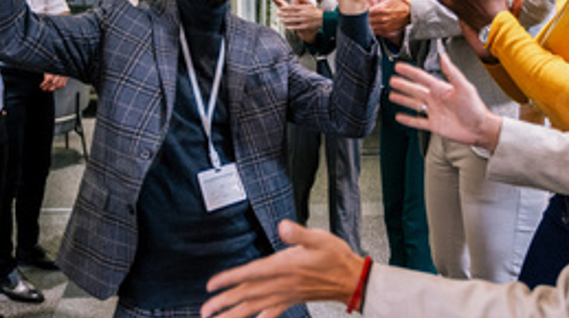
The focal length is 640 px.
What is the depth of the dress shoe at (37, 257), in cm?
345.9
